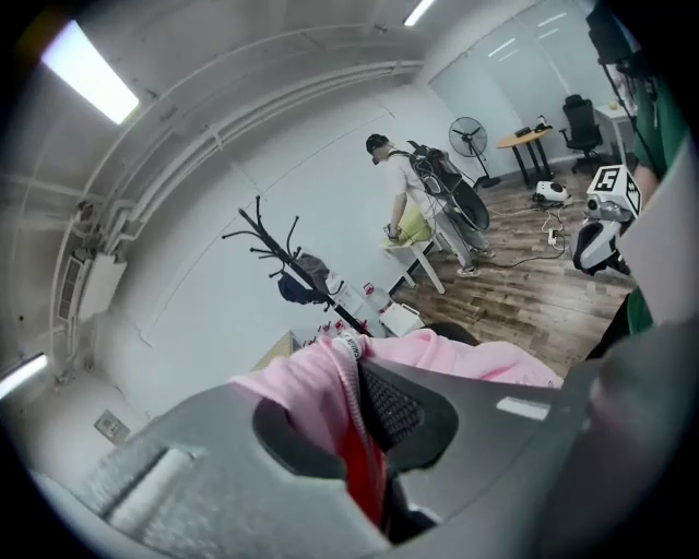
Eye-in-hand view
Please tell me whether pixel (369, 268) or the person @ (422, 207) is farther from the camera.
pixel (369, 268)

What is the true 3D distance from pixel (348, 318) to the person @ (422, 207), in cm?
Somewhere around 123.6 centimeters.

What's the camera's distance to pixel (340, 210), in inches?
The camera is 79.5 inches from pixel (340, 210).

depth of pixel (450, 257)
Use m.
2.059 meters, roughly.

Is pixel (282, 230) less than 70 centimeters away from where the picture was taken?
No.

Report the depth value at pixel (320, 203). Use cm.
Estimated at 193.8 centimeters.

